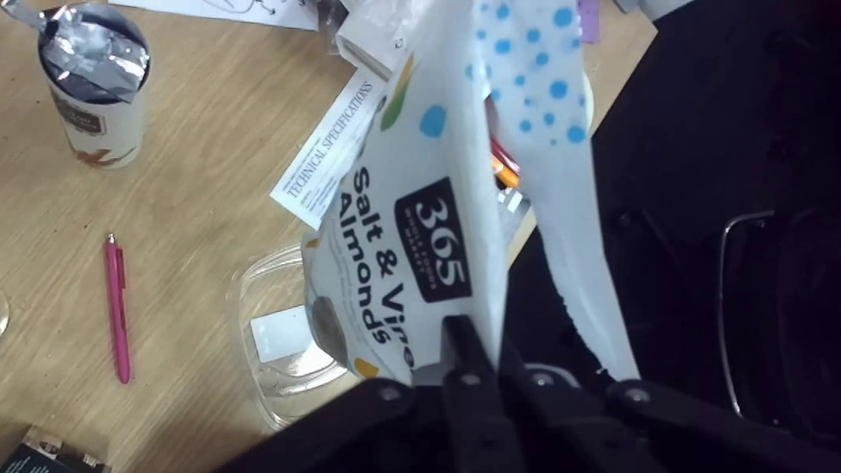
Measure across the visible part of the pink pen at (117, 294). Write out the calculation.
Physical size ≈ 14.1 cm
Edge pixels: (112, 233), (125, 383)
Size in pixels = sqrt((125 - 112)^2 + (383 - 233)^2) = 151 px
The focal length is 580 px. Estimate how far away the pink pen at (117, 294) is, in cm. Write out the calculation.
Depth = focal length * physical size / size in pixels = 580 * 14.1 / 151 = 54.2 cm
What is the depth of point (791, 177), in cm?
210.8
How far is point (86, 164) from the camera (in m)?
0.536
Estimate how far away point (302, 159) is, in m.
0.616
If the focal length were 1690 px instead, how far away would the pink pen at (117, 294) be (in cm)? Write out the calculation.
Depth = focal length * physical size / size in pixels = 1690 * 14.1 / 151 = 157.8 cm
